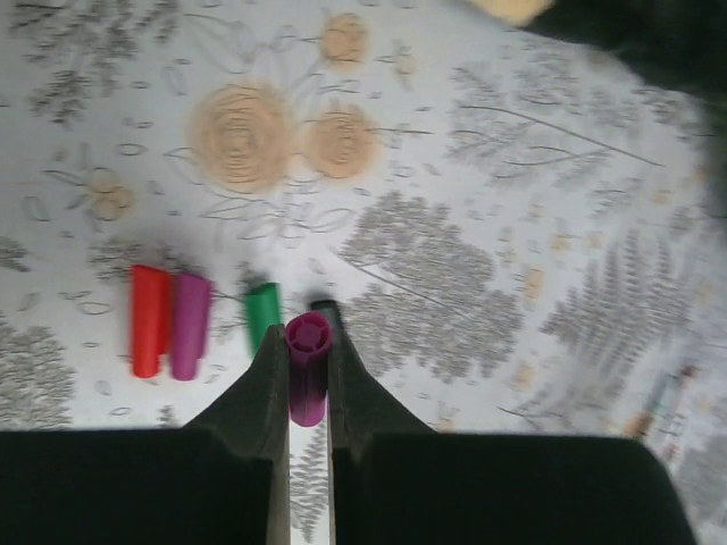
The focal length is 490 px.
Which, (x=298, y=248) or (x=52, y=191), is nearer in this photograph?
(x=52, y=191)

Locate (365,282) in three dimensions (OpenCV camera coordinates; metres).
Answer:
(0.000, 0.004, 0.221)

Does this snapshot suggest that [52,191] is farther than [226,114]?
No

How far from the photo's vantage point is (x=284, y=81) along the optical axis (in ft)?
0.590

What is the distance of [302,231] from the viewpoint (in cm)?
19.9

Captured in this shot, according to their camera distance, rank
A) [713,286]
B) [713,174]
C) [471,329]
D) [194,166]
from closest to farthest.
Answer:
[194,166] → [471,329] → [713,174] → [713,286]

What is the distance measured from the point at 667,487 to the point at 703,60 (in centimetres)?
25.1

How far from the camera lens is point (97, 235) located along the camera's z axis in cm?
16.0

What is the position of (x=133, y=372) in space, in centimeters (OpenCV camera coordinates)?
(-8.3, 3.6, 16.9)

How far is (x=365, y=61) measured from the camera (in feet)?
0.637

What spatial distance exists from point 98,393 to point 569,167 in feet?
0.820

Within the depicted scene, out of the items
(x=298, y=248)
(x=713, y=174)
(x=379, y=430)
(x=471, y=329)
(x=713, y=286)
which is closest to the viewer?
(x=379, y=430)

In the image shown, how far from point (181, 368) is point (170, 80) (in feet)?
0.335

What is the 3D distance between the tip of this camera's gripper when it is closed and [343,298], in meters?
0.070

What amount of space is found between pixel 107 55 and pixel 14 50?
0.026 m

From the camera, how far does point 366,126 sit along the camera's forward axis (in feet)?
0.662

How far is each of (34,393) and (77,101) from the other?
102 mm

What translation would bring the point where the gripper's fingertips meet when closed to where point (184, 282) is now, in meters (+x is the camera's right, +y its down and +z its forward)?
(-0.049, -0.017, 0.020)

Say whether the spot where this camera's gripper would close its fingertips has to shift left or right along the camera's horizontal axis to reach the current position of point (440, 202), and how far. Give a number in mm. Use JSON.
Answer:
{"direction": "right", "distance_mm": 50}

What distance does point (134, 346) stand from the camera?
16.6 cm

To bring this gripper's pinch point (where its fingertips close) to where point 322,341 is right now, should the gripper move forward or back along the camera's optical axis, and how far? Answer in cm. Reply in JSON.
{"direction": "back", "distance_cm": 2.1}

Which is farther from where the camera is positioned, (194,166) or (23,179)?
(194,166)

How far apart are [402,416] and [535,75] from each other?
21.0cm

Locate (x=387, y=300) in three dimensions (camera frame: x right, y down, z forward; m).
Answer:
(0.011, 0.013, 0.230)

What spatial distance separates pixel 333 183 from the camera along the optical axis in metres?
0.201

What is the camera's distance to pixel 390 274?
0.227 metres

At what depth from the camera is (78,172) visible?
152 mm
